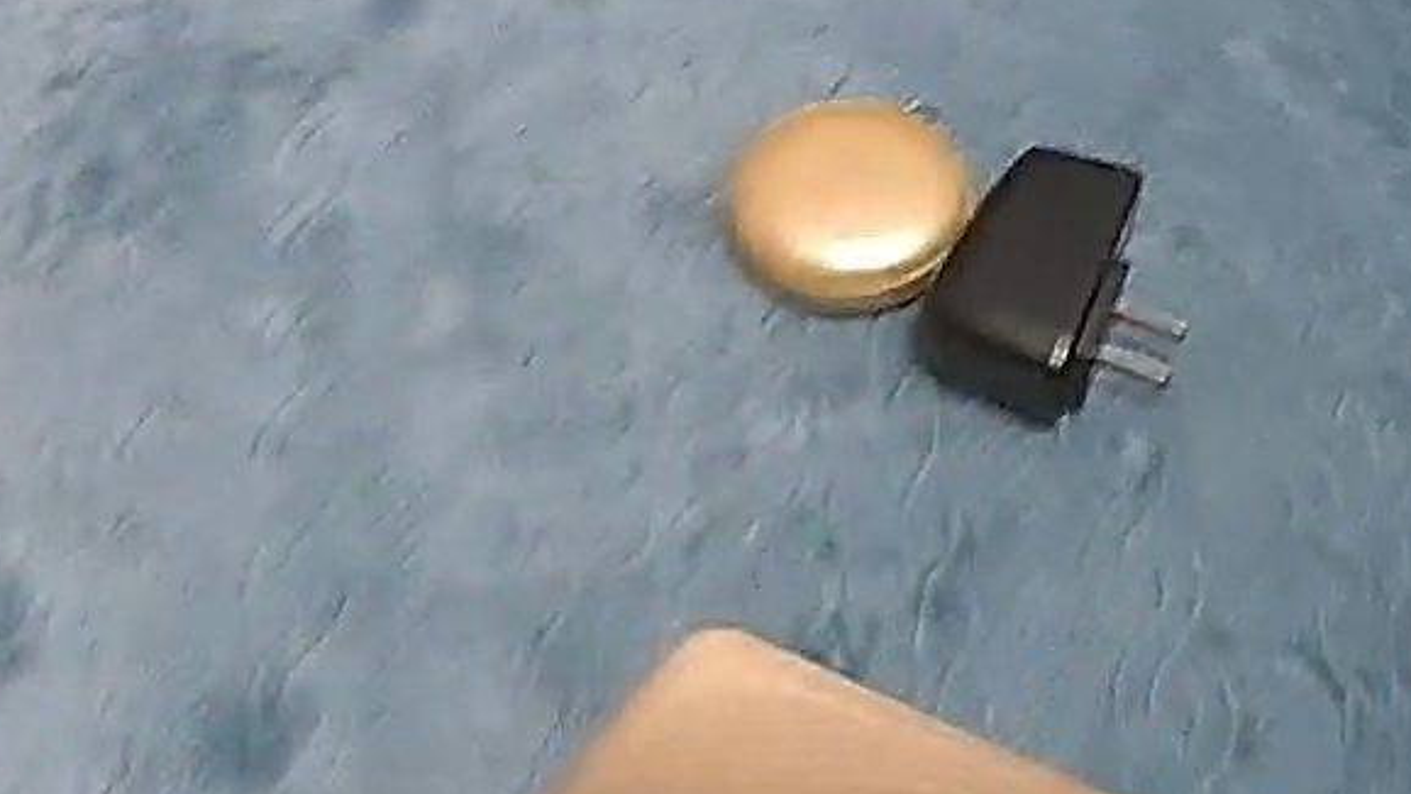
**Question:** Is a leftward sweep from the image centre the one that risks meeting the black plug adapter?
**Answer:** no

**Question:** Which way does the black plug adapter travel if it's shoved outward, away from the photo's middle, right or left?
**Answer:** right

